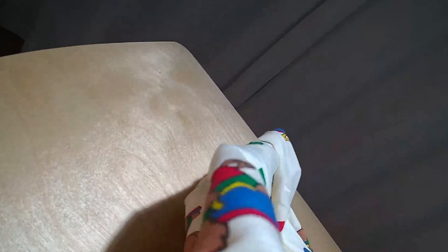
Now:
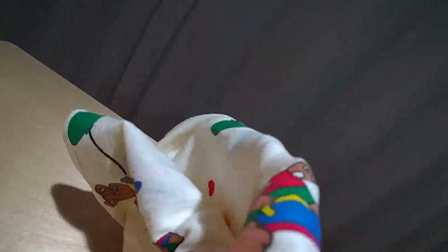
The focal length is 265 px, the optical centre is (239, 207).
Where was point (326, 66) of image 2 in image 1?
[410, 139]
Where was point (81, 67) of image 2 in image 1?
hidden
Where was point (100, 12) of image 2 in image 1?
[220, 30]
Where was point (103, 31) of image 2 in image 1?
[217, 49]
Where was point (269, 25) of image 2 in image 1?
[370, 89]
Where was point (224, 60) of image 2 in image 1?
[319, 108]
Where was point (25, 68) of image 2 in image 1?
[204, 82]
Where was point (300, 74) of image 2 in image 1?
[385, 139]
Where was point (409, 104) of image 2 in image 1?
out of view
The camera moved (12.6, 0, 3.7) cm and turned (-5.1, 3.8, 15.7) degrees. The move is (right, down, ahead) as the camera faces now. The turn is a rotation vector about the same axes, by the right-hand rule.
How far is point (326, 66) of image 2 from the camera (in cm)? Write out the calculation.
Same point in image 1: (410, 139)
Lens distortion: too large to triangulate
Depth ≈ 66.0 cm
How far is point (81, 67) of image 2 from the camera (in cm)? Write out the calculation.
Same point in image 1: hidden, so can't triangulate
Depth ≈ 69.9 cm
